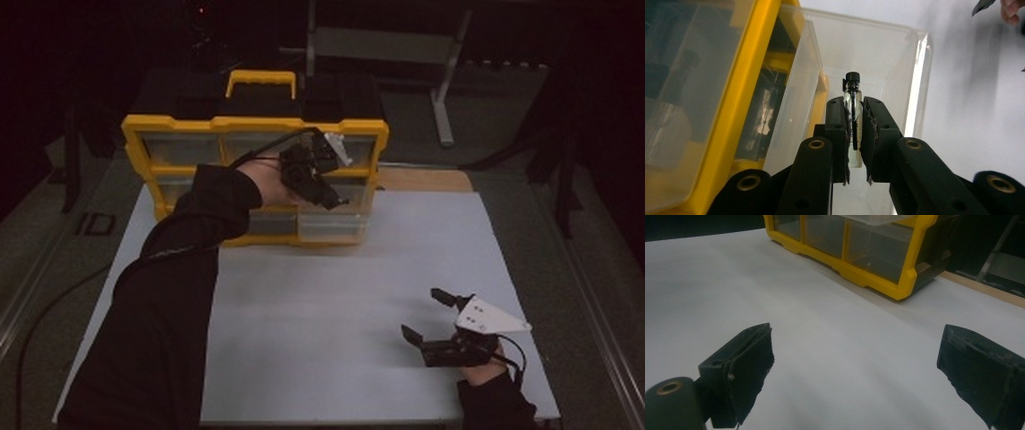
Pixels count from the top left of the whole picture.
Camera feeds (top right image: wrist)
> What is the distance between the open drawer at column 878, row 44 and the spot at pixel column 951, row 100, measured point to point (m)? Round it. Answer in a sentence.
As the crow flies, the open drawer at column 878, row 44 to the spot at pixel column 951, row 100 is 0.22 metres.
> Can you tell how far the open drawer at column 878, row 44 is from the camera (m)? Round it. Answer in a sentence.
Along the camera's viewing axis, the open drawer at column 878, row 44 is 0.14 metres out.
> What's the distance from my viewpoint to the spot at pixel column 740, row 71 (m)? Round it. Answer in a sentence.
In this image, the depth of the spot at pixel column 740, row 71 is roughly 0.10 metres.
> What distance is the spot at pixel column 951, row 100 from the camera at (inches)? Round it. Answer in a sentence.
The depth of the spot at pixel column 951, row 100 is 12 inches.
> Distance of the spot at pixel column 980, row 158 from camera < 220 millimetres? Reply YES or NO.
NO
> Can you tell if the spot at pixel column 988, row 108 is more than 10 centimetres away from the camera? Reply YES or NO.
YES
